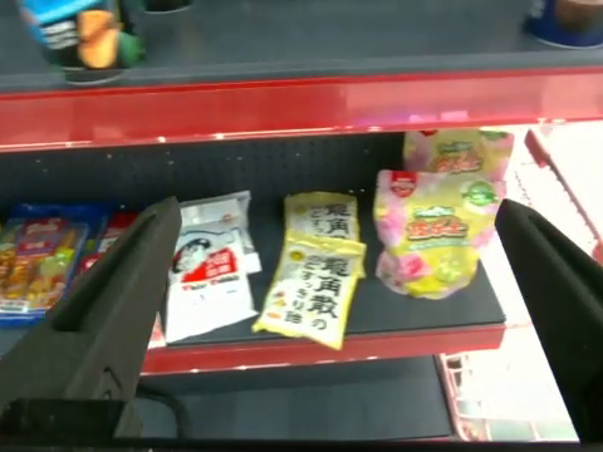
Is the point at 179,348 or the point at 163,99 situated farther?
the point at 179,348

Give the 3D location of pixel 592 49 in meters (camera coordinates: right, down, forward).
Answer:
(0.217, -0.132, 0.308)

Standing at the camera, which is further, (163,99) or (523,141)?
(523,141)

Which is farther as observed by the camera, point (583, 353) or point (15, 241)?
point (15, 241)

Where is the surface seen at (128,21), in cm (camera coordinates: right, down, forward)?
(-12.1, -14.3, 29.2)

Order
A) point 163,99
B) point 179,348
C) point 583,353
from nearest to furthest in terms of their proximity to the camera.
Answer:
1. point 583,353
2. point 163,99
3. point 179,348

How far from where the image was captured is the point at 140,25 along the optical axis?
14.30 inches

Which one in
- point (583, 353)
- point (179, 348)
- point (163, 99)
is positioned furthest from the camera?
point (179, 348)

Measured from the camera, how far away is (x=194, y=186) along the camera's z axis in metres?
0.762

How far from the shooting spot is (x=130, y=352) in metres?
0.092

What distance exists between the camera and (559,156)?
0.554m

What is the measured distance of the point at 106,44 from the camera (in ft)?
0.929

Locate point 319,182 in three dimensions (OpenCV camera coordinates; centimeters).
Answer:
(3.5, -8.0, 76.9)

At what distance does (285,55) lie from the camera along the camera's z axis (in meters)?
0.313

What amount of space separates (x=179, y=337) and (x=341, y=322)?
23.8cm

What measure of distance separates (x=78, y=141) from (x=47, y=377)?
0.921ft

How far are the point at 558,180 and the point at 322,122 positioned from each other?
39.3 cm

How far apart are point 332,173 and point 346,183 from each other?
0.119ft

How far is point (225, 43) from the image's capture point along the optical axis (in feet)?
1.085

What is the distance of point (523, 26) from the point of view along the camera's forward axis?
0.339m

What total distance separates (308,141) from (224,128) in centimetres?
41.0

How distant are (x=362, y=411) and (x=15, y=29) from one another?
0.894 metres

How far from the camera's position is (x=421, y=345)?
0.629m
